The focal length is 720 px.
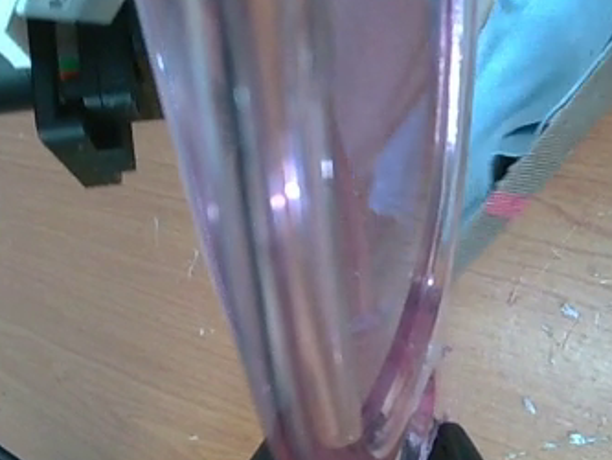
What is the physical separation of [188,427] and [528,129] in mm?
309

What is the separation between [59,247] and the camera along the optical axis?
47.5 centimetres

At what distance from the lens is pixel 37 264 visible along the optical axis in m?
0.505

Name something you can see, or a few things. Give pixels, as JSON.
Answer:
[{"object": "sunglasses", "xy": [320, 135]}]

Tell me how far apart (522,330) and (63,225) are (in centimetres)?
30.9

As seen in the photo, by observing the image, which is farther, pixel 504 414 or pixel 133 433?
pixel 133 433

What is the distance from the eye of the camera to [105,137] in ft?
0.722

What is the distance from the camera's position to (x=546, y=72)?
205 mm

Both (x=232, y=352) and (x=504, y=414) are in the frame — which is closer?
(x=504, y=414)

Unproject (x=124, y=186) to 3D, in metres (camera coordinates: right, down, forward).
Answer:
(-0.100, -0.024, 0.403)

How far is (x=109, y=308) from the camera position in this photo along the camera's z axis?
0.459m

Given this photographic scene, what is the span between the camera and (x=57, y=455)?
0.596 metres

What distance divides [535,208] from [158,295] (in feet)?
0.793

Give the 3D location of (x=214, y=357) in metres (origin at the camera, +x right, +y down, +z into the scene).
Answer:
(-0.050, 0.070, 0.402)

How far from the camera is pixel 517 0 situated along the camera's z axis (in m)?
0.205

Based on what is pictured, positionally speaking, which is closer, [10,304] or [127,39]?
[127,39]

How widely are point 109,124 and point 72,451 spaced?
427 millimetres

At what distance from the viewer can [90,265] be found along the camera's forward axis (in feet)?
1.500
